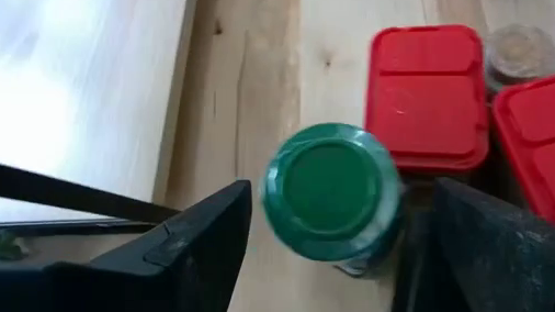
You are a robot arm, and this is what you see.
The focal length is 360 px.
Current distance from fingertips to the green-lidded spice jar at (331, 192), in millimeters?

12 millimeters in a straight line.

